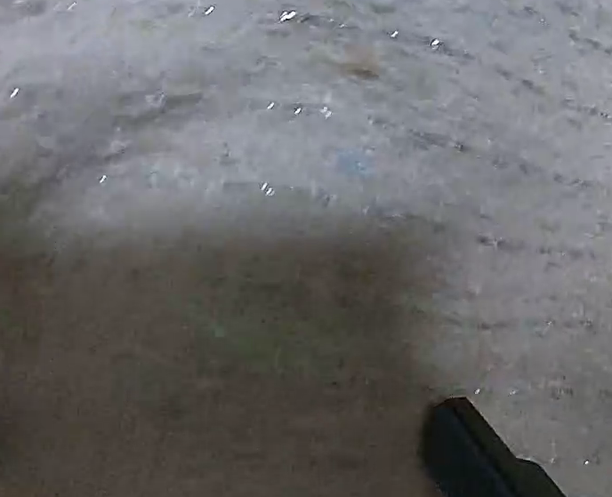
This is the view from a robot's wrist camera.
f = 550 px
measured depth of point (x=546, y=438) (inches) = 4.7
measured depth of point (x=502, y=372) (inches) = 4.7
measured depth of point (x=329, y=294) (inches) = 4.5
measured depth of point (x=23, y=394) (inches) = 4.0
measured depth of point (x=39, y=67) (inches) = 4.4
measured depth of point (x=230, y=143) (inches) = 4.5
point (x=229, y=276) z distance from camera (inches) = 4.4
estimated 3D distance, point (x=230, y=143) to point (x=502, y=372) (inches) = 3.1
